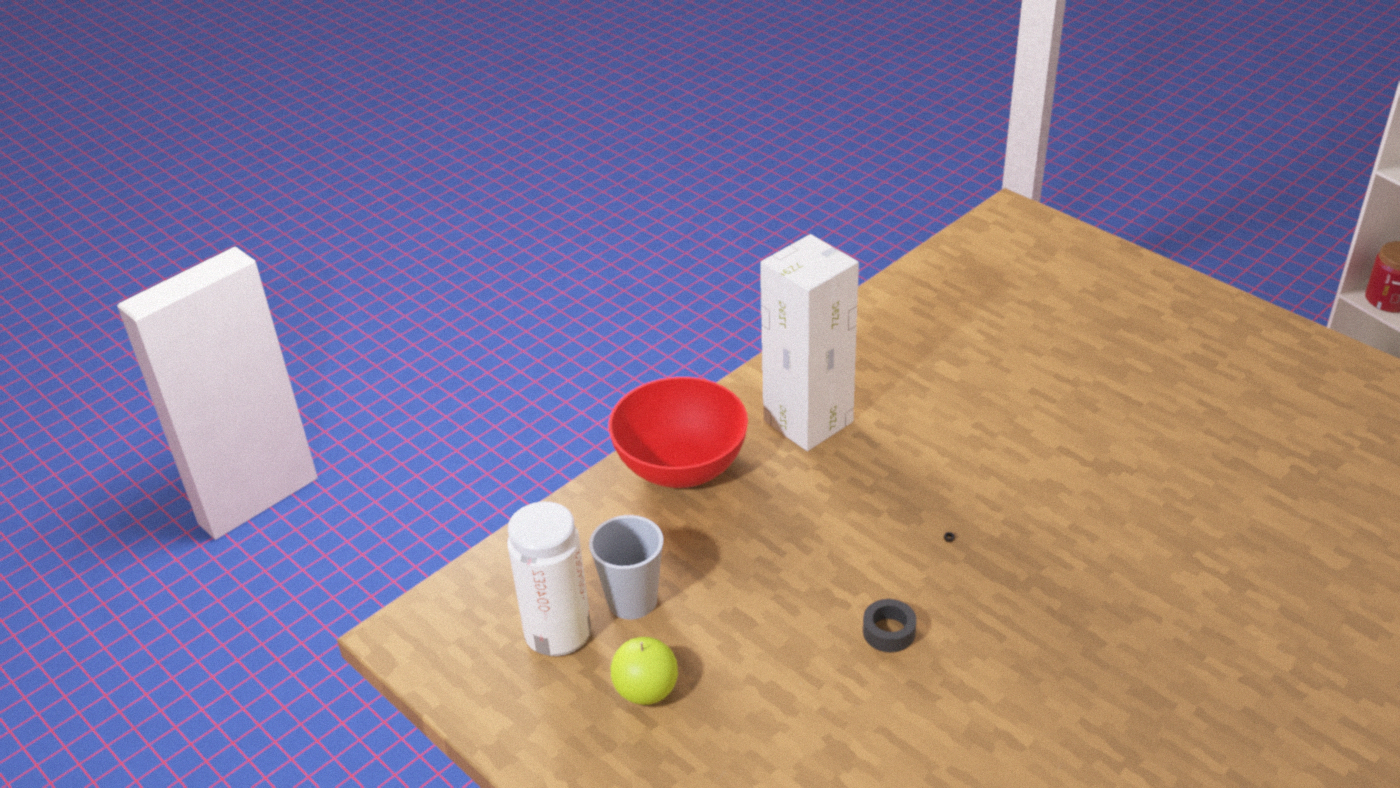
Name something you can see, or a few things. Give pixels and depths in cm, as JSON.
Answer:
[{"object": "box", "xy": [809, 340], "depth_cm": 146.4}, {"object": "bowl", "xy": [678, 430], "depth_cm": 158.1}]

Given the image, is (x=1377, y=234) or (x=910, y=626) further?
(x=1377, y=234)

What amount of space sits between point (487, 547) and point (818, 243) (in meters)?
0.452

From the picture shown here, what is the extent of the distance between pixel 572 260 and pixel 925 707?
7.604 ft

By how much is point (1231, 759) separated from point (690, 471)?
561 mm

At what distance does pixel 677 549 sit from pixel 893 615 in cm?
22.7

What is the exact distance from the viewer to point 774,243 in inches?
137.85

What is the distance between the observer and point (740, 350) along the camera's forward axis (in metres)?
3.195

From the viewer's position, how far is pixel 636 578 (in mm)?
1345

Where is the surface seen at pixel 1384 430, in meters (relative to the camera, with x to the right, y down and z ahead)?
(0.722, 0.038, 1.548)

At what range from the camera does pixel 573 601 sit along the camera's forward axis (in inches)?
51.96

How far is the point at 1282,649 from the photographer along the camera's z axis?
1332 mm

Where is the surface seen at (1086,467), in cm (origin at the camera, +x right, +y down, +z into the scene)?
(40.1, 7.6, 152.4)

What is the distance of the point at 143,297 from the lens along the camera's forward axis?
251.6 centimetres

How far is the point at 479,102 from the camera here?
160.93 inches

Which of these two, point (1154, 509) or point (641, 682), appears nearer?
point (641, 682)

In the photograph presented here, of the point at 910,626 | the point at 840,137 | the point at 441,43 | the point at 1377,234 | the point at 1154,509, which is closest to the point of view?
the point at 910,626

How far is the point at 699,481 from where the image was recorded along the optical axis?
1.488 meters
